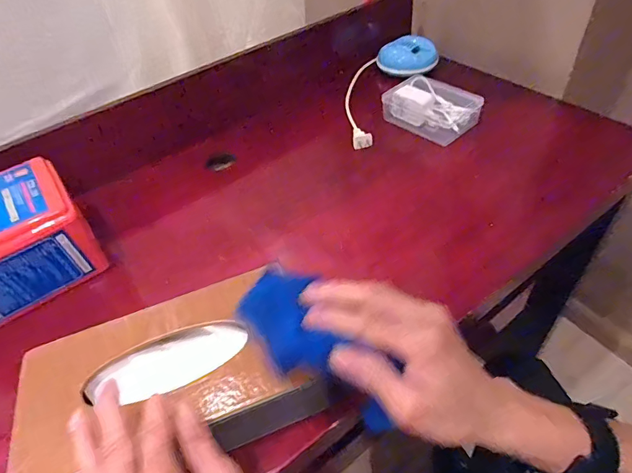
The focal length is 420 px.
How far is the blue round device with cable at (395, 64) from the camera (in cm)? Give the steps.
Edge pixels: (433, 42), (352, 142)
Actual size ≈ 22.6 cm
Size in pixels = √((433 − 352)² + (142 − 42)²) = 129 px
Depth = focal length × actual size ÷ size in pixels = 420 × 22.6 ÷ 129 = 73.6 cm
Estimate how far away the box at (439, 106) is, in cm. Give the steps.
Edge pixels: (382, 93), (474, 126)
Actual size ≈ 15.4 cm
Size in pixels = √((474 − 382)² + (126 − 93)²) = 98 px
Depth = focal length × actual size ÷ size in pixels = 420 × 15.4 ÷ 98 = 66.0 cm
